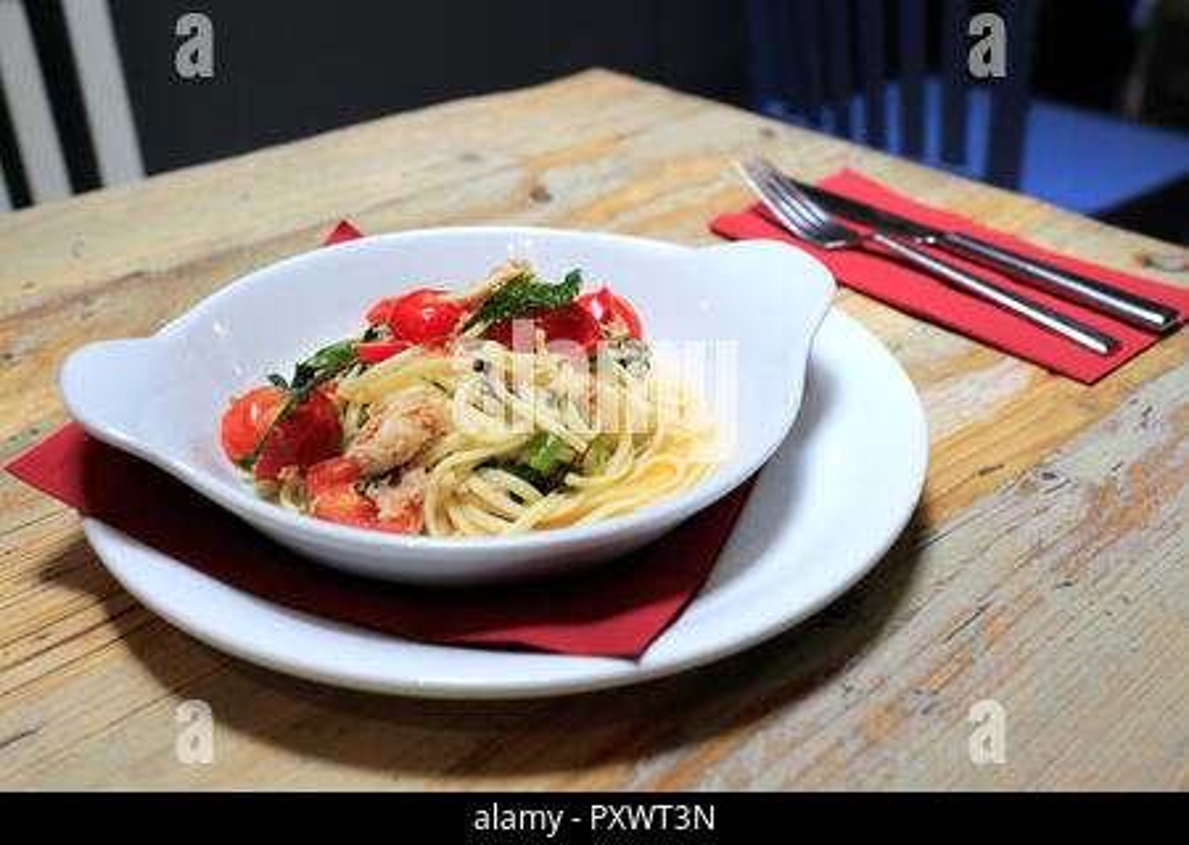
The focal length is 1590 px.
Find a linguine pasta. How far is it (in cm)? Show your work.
Location: (505, 423)
Opposite edges: (225, 439), (701, 402)
Apparent size = sqrt((701 - 225)^2 + (439 - 402)^2) = 477 px
Actual size: about 15.7 cm
Distance from the camera = focal length * actual size / apparent size = 1590 * 15.7 / 477 = 52.3 cm
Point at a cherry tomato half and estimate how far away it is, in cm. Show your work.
Location: (286, 437)
Opposite edges: (223, 431), (342, 431)
Apparent size = 342 - 223 = 119 px
Actual size: about 3.7 cm
Distance from the camera = focal length * actual size / apparent size = 1590 * 3.7 / 119 = 49.4 cm
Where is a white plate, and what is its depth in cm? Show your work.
Location: (743, 590)
Opposite edges: (173, 621), (918, 479)
Apparent size = sqrt((918 - 173)^2 + (621 - 479)^2) = 758 px
Actual size: about 21.8 cm
Distance from the camera = focal length * actual size / apparent size = 1590 * 21.8 / 758 = 45.7 cm
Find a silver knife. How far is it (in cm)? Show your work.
Location: (1008, 262)
Opposite edges: (793, 180), (1177, 323)
Apparent size = sqrt((1177 - 793)^2 + (323 - 180)^2) = 410 px
Actual size: about 16.2 cm
Distance from the camera = focal length * actual size / apparent size = 1590 * 16.2 / 410 = 62.8 cm
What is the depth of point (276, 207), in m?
0.75
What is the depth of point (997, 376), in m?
0.59
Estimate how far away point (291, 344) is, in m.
0.57
